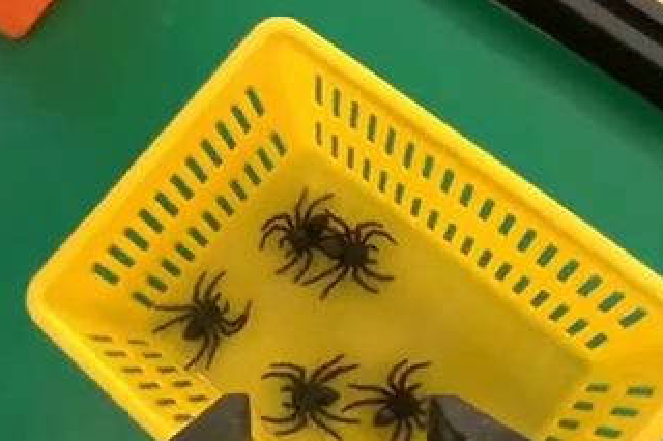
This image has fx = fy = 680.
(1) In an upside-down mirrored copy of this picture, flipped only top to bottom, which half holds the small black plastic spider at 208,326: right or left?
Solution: left
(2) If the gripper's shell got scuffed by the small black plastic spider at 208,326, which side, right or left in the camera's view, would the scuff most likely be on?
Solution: left
